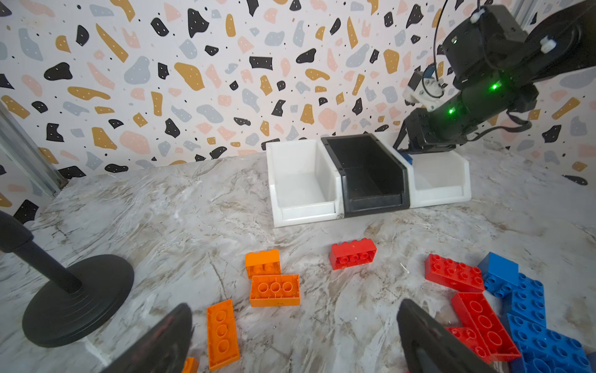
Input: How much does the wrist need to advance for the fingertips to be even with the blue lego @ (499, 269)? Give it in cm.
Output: 14.9 cm.
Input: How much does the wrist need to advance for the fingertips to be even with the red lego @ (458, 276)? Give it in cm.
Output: 14.8 cm.
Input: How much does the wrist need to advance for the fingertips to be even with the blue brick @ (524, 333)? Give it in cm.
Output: 8.5 cm.
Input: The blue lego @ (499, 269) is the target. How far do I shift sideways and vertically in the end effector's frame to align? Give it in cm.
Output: 28.5 cm to the right, 12.3 cm down.
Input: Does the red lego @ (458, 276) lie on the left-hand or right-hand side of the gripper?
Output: Right.
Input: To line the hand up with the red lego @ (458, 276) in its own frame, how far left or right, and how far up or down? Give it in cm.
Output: 23.0 cm to the right, 13.4 cm down.
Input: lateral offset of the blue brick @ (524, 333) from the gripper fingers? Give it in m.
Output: 0.269 m to the right.
